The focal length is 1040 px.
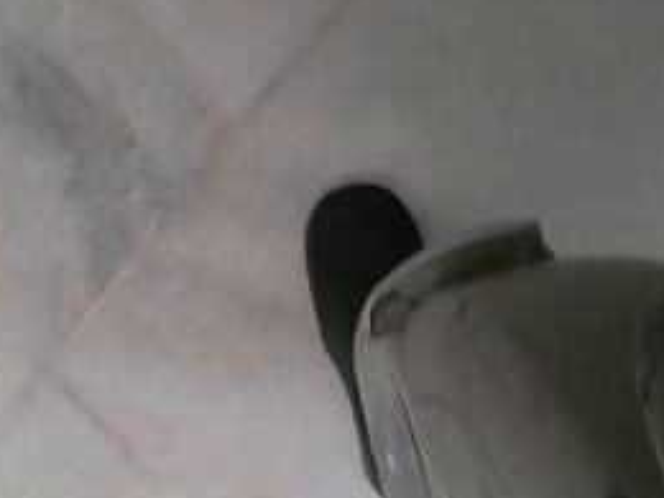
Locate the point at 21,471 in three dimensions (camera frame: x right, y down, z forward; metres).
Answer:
(-0.184, 0.132, 0.601)

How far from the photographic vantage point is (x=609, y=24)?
23.16 inches

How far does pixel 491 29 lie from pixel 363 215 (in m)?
0.125

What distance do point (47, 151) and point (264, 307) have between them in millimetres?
153

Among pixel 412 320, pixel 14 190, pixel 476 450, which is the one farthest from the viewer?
pixel 14 190

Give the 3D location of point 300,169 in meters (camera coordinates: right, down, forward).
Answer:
(-0.019, -0.044, 0.590)

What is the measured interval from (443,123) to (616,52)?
0.335 feet

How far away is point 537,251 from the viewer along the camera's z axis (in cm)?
26.7

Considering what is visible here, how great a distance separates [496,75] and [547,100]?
32 mm

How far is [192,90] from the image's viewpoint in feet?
1.914

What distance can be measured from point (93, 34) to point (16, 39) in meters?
0.044

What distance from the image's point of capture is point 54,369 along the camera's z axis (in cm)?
59.6

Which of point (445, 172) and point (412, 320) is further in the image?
point (445, 172)

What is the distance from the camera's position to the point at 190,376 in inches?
23.59

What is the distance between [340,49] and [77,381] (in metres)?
0.243

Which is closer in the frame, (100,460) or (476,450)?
(476,450)

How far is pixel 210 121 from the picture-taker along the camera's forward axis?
585 mm

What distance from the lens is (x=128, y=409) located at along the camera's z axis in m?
0.600

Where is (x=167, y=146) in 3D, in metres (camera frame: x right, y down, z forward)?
(-0.094, -0.058, 0.586)

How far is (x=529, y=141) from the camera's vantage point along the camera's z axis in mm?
593

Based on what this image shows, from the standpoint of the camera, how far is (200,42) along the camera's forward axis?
581 mm

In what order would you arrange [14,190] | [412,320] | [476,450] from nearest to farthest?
[476,450] < [412,320] < [14,190]
